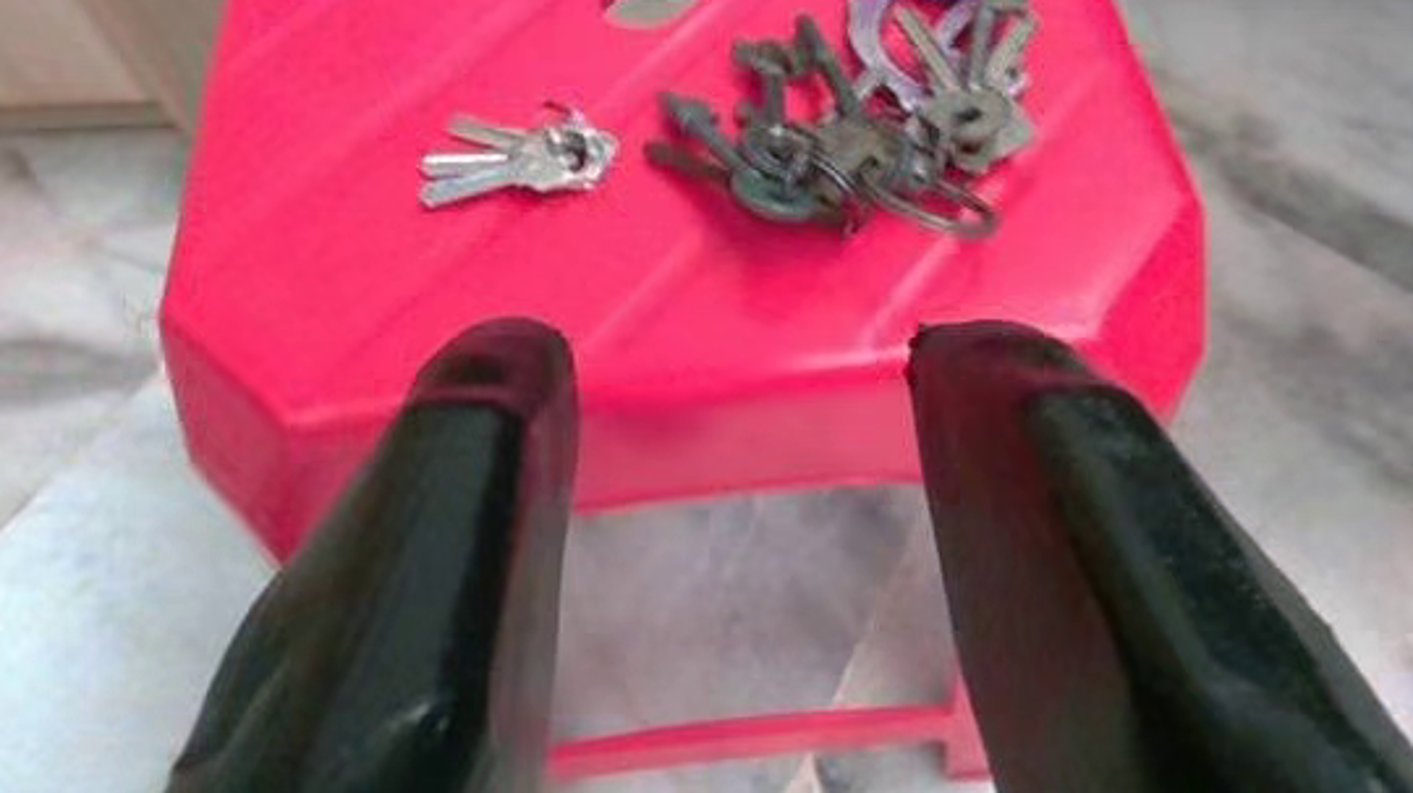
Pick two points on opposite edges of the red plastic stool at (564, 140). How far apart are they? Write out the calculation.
True size ≈ 25.3 cm
Endpoints: (188, 186), (1139, 70)
Apparent size = √((1139 − 188)² + (186 − 70)²) = 958 px
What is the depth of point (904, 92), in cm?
27.1
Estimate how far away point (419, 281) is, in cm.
25.6
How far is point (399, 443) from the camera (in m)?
0.070
